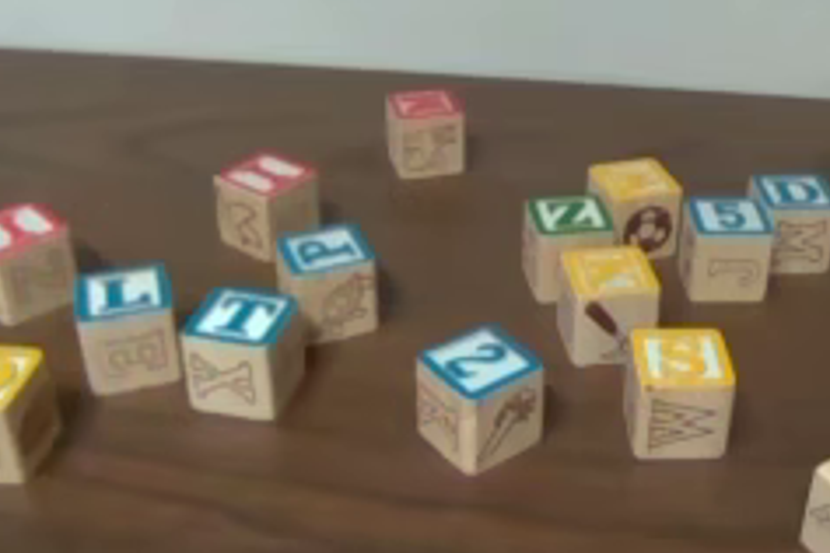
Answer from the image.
Prompt: I'd like to know the width of the scattered small wooden lettered cubes. (Unit: centimeters)
Response: 3.2 cm

Prompt: What is the depth value of the scattered small wooden lettered cubes? (Unit: centimeters)
Response: 34.8 cm

